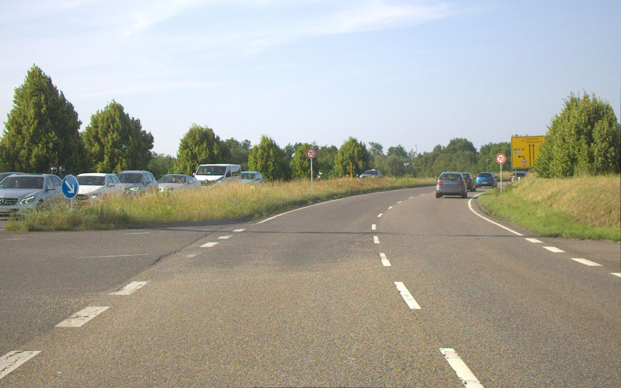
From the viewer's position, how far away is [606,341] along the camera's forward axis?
10348mm

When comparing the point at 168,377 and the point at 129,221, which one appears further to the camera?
the point at 129,221

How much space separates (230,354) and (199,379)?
39.9 inches

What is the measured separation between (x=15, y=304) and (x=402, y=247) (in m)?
11.6

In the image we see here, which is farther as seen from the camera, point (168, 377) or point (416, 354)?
point (416, 354)

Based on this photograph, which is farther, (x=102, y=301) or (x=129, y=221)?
(x=129, y=221)

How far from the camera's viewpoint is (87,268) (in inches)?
684

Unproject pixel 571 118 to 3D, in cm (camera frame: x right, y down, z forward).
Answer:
(1793, -488, 7557)

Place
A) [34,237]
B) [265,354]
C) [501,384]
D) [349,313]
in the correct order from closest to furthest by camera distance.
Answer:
[501,384] < [265,354] < [349,313] < [34,237]

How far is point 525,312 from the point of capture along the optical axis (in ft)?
40.9

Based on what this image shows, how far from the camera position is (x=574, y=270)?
59.9ft

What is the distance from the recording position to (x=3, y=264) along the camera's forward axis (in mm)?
17838

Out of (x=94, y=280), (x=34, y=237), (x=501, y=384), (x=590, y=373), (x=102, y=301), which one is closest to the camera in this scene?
(x=501, y=384)

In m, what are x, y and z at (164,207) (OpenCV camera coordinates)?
(-3.96, 0.47, 30.54)

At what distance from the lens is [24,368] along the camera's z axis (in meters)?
8.62

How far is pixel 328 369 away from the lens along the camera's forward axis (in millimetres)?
8733

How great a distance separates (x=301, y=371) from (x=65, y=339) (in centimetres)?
261

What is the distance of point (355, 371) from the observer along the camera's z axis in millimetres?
8551

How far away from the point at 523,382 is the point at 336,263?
35.7 feet

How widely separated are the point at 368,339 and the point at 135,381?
9.50 ft

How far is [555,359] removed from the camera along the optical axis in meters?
9.39

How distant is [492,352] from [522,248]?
1399 centimetres

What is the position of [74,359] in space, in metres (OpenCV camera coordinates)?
(-1.91, 1.37, 9.03)
